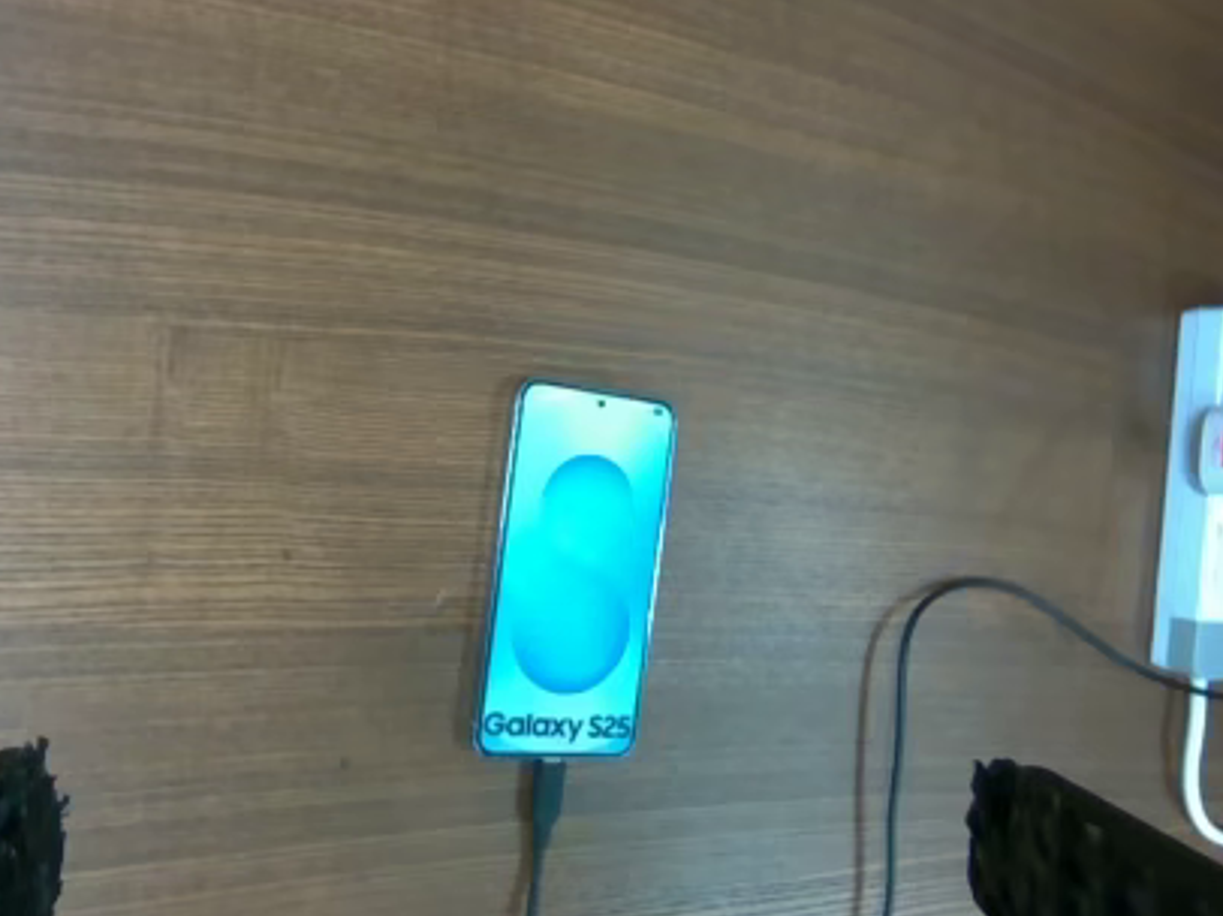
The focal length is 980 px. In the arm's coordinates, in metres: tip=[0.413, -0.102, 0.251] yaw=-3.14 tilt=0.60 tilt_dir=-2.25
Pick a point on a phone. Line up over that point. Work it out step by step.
Phone: at (588, 450)
Spot straight below the gripper: (225, 558)
Error right in the picture ≈ 0.137 m
Error up in the picture ≈ 0.041 m
Picture right, in the arm's axes = (cos(yaw), sin(yaw)) = (cos(-3.14), sin(-3.14)) = (-1.000, -0.002)
Picture up, in the arm's axes = (-sin(yaw), cos(yaw)) = (0.002, -1.000)
Move = error right · picture right + error up · picture up = 0.137 · (-1.000, -0.002) + 0.041 · (0.002, -1.000) = (-0.137, -0.041) m
Goal = tip + move = (0.413, -0.102) + (-0.137, -0.041) = (0.276, -0.143) m
Distance to move = √((-0.137)² + (-0.041)²) = 0.143 m
Already lined up (within 0.02 m)? 0.143 ≥ 0.02, so no
